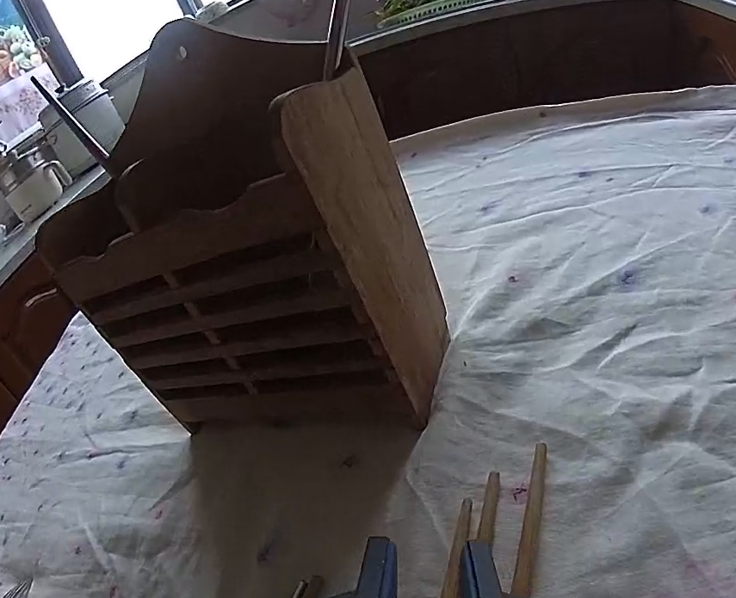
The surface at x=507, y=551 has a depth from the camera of 15 cm.
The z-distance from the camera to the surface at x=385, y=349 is 19 cm.
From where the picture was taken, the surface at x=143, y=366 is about 24 cm away.
